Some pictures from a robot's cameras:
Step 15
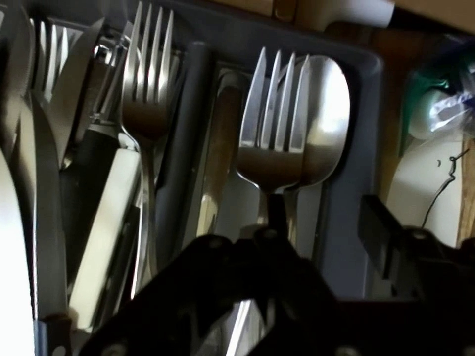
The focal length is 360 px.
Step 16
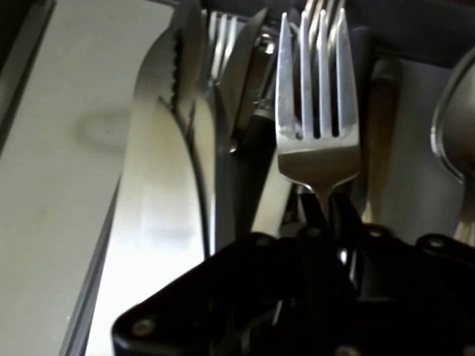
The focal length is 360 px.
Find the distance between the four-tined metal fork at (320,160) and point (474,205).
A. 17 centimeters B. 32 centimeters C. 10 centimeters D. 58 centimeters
C
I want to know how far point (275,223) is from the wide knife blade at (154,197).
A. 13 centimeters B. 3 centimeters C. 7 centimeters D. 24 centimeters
C
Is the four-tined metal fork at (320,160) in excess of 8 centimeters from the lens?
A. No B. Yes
B
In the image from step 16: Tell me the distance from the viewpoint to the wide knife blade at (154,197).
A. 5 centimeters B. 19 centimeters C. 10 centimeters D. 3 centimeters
B
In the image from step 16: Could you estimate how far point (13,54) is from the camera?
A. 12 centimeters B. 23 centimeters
B
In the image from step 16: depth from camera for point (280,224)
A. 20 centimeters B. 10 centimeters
A
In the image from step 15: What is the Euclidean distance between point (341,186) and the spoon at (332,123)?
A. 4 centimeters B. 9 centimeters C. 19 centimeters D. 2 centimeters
A
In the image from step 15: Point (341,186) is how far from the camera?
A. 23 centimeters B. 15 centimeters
A
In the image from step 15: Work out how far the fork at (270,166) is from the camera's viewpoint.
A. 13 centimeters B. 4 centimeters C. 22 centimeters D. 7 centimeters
C
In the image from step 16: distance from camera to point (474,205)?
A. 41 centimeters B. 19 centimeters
B
